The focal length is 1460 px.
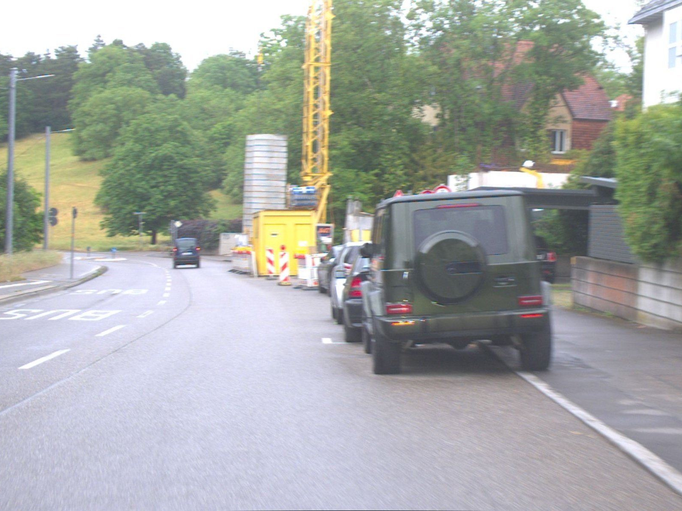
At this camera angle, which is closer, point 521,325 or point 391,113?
point 521,325

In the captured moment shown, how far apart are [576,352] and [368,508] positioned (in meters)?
10.2

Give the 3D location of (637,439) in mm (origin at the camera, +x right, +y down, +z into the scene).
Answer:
(2187, 1349, 10786)

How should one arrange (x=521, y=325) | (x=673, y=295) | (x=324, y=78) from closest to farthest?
(x=521, y=325) → (x=673, y=295) → (x=324, y=78)

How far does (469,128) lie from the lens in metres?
78.9

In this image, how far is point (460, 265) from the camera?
15.1m

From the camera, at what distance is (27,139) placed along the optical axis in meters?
63.7

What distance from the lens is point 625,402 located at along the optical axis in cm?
1317

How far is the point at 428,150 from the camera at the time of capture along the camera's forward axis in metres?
79.2

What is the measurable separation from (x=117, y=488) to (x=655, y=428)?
443 cm

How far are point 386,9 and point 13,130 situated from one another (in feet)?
67.2

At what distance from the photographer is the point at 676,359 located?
16890 millimetres

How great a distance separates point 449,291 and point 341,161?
6225 cm

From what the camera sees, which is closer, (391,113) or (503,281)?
(503,281)

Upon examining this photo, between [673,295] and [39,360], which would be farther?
[673,295]

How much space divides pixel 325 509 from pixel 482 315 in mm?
7327

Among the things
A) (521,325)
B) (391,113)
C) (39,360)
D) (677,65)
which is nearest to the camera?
(521,325)

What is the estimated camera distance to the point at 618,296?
26.0 meters

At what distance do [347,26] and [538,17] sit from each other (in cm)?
1019

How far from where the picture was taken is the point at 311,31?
3107 inches

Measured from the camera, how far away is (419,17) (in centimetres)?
7714

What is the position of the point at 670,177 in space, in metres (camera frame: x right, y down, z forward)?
(4.82, -1.14, 21.35)

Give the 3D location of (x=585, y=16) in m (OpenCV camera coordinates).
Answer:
(13.11, -12.73, 78.16)
